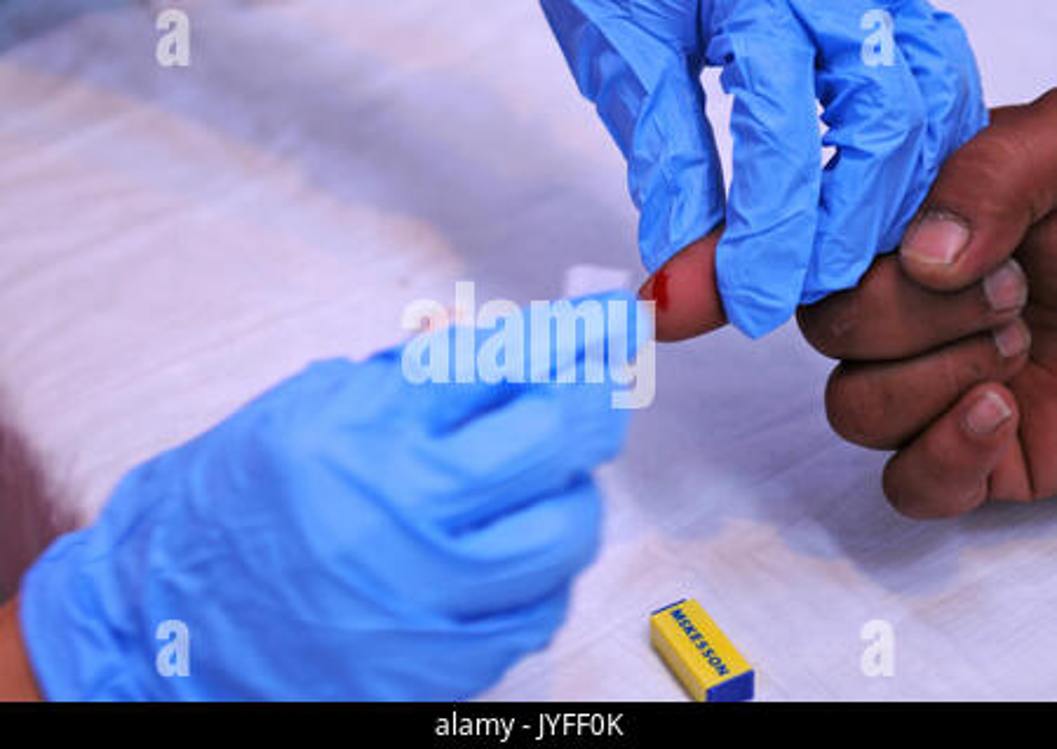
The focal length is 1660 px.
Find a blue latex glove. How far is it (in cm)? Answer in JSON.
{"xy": [339, 541], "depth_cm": 37.1}
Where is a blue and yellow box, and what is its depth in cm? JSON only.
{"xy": [701, 653], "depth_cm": 44.3}
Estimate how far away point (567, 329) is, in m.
0.387
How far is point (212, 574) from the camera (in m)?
0.393
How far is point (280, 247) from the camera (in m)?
0.578
